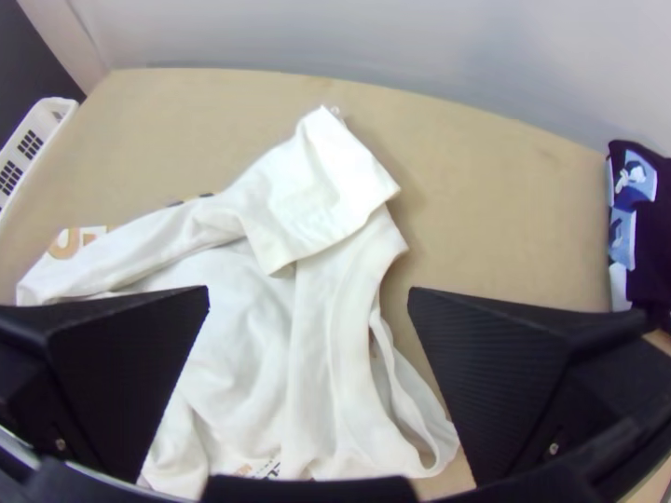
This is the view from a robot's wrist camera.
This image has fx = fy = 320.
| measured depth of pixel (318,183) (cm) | 28 |
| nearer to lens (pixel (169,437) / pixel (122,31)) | pixel (169,437) |
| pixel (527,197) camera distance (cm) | 28 |
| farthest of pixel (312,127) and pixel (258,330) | pixel (312,127) |
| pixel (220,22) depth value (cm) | 49 |
